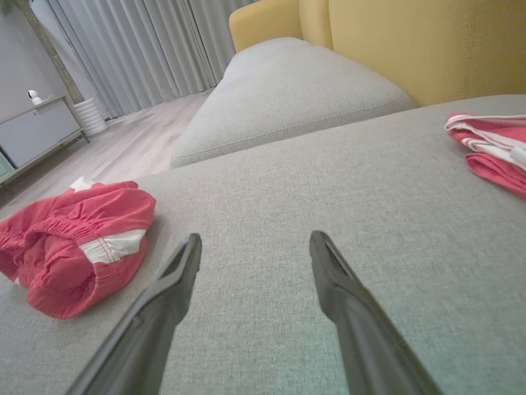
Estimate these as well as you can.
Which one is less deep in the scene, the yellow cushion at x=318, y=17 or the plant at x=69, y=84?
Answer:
The yellow cushion
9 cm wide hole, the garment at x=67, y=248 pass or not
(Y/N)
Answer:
N
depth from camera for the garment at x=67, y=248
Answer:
20.7 cm
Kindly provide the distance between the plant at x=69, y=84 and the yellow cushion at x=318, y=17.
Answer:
283.2 cm
